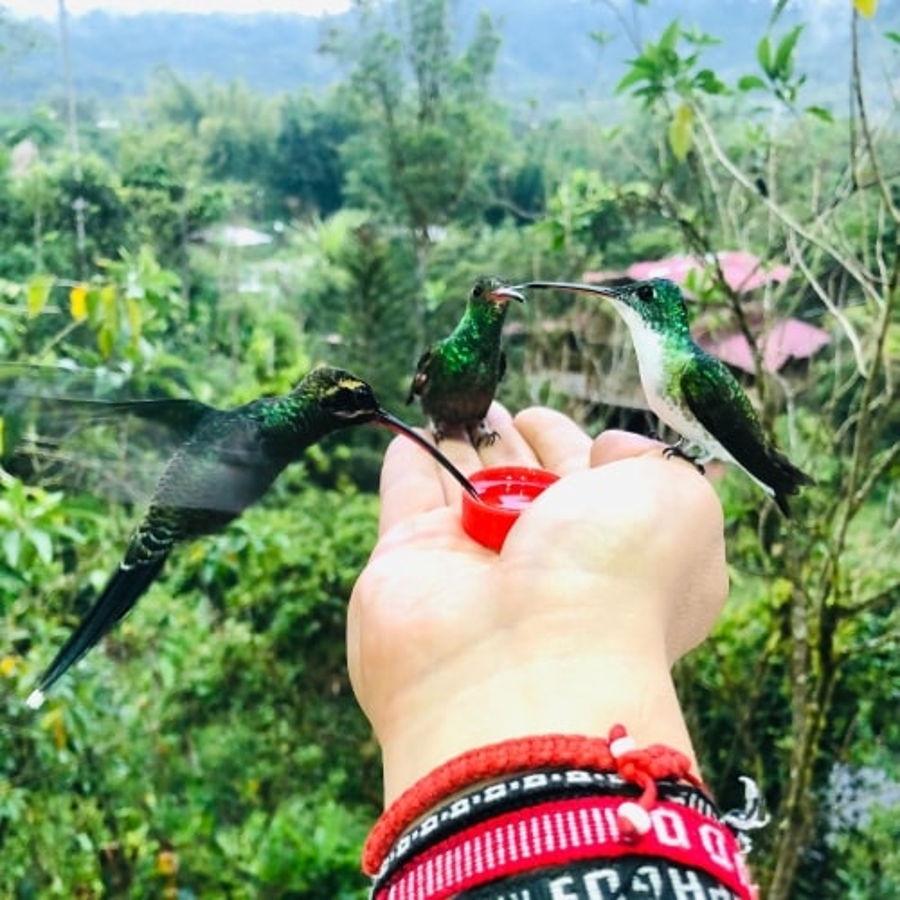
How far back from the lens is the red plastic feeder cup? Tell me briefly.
Estimated at 38.3 cm.
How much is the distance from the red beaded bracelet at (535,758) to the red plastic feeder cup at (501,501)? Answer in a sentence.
My estimate is 11.1 cm.
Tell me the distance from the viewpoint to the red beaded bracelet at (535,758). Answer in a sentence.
The red beaded bracelet at (535,758) sits about 28.1 cm away.
